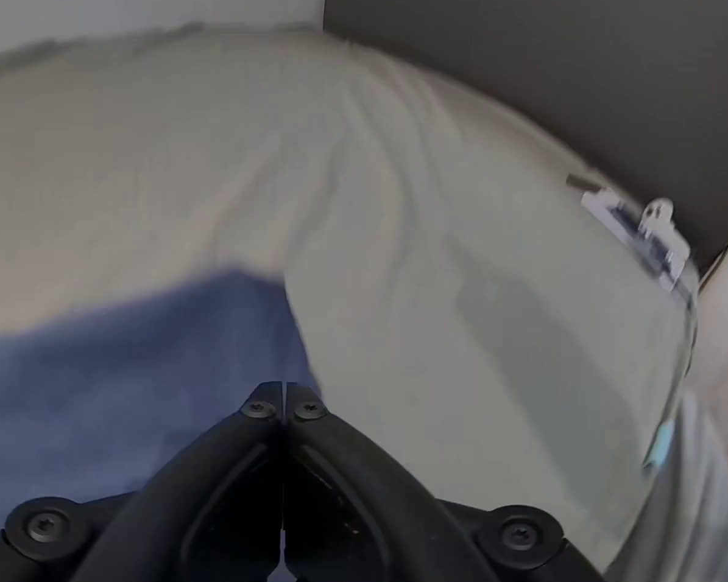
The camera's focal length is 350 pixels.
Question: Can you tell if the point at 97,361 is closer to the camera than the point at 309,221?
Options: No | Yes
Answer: Yes

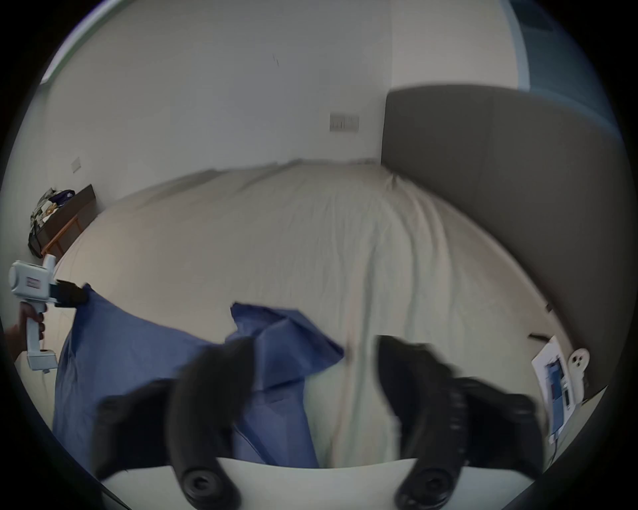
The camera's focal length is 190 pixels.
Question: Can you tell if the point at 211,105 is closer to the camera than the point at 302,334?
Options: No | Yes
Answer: No

